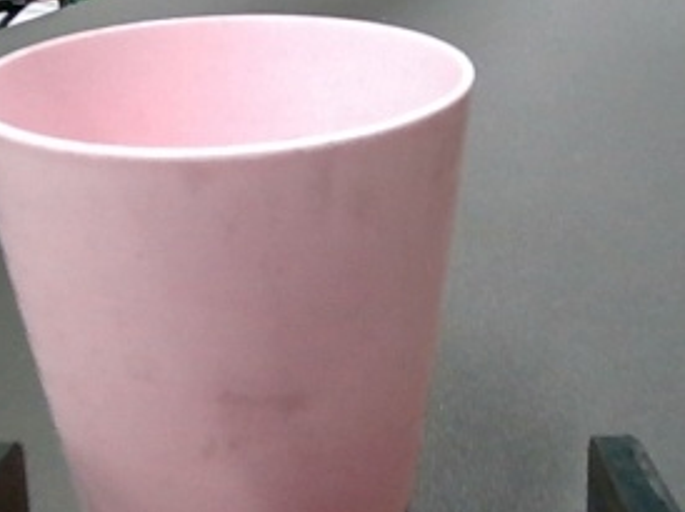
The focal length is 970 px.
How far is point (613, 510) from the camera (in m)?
0.14
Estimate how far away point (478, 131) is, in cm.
37.8
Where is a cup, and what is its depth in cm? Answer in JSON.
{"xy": [226, 280], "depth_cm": 12.0}
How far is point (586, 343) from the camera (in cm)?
22.7
